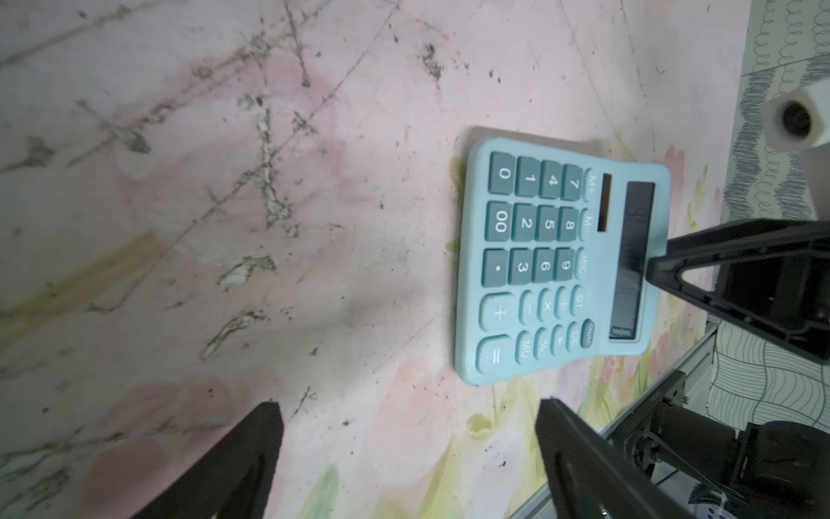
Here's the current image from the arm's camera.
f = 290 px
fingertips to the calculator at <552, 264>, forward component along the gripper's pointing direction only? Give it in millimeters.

approximately 80 mm

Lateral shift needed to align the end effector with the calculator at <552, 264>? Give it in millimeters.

right 79 mm

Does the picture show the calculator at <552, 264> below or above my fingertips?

above

